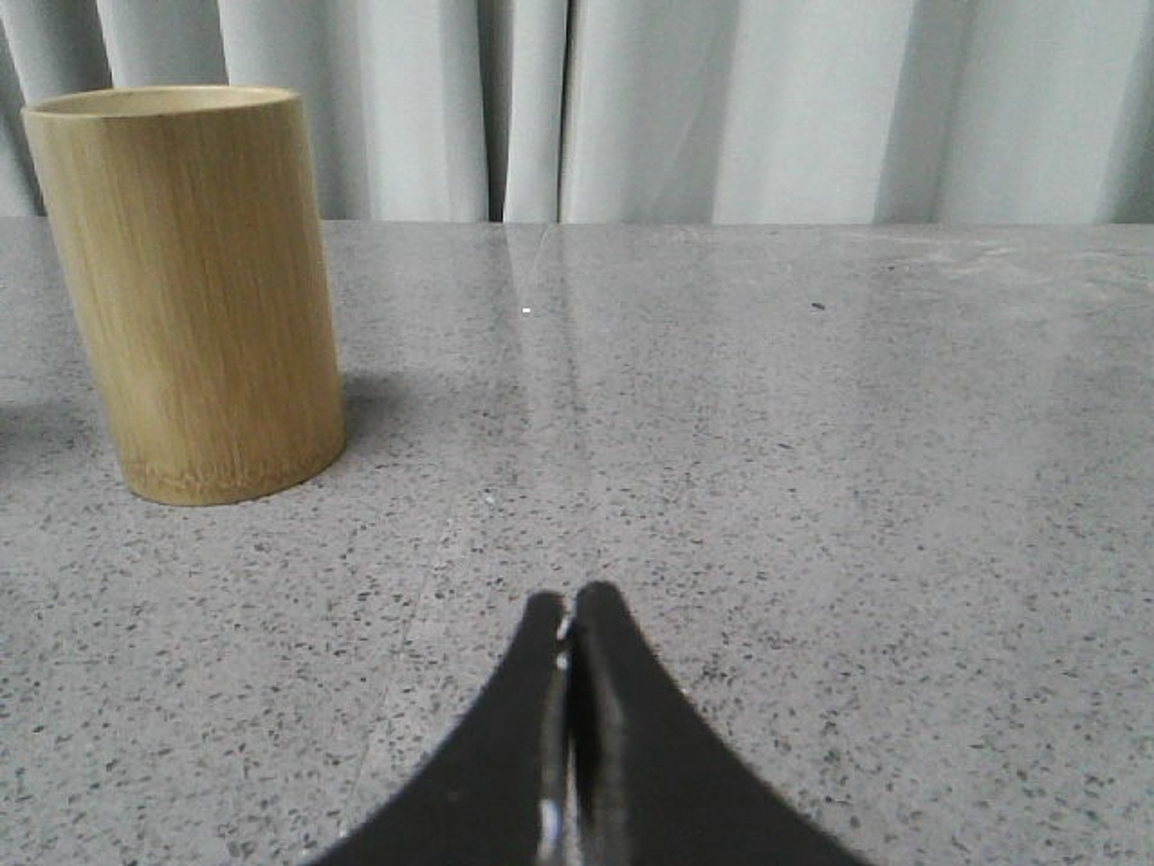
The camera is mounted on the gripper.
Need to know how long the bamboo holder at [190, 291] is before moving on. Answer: 148 millimetres
